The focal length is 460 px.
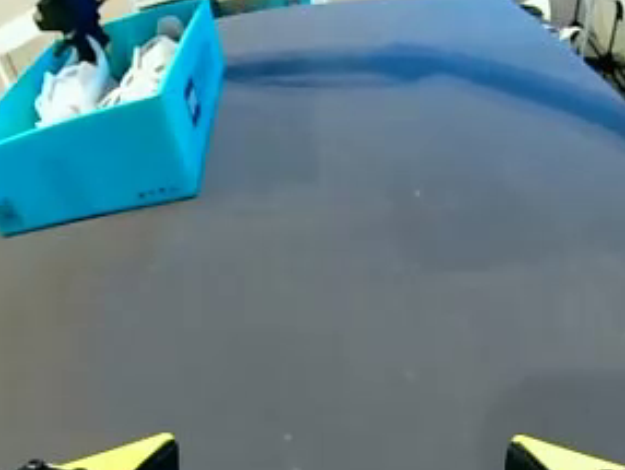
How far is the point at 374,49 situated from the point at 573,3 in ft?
6.021

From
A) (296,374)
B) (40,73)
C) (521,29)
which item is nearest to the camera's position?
(296,374)

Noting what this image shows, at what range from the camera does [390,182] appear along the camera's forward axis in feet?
1.661

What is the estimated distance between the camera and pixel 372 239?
0.451 meters

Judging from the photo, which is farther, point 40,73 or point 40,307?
point 40,73

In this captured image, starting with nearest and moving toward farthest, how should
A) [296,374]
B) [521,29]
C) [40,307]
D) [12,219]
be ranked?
1. [296,374]
2. [40,307]
3. [12,219]
4. [521,29]

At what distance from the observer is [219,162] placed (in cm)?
57.3

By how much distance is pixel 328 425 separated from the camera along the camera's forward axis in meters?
0.324

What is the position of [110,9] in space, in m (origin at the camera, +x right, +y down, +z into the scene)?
(-1.168, -1.299, 2.248)

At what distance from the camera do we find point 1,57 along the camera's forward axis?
6.258 feet

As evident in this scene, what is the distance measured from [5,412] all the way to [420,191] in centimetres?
49.1

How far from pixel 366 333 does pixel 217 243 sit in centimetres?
18.7

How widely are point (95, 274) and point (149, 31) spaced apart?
0.467m

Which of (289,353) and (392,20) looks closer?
(289,353)

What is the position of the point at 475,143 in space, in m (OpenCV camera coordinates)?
(0.200, -0.117, 0.544)

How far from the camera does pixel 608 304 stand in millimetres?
359

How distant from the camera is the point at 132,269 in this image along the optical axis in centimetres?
46.3

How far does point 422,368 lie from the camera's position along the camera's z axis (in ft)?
1.138

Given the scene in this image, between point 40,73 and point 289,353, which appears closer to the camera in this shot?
point 289,353

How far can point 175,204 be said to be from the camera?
0.527 metres

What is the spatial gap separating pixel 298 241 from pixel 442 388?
0.204m

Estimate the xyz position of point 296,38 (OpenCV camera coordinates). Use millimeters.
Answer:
(-36, -383, 844)

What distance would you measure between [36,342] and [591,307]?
546 mm
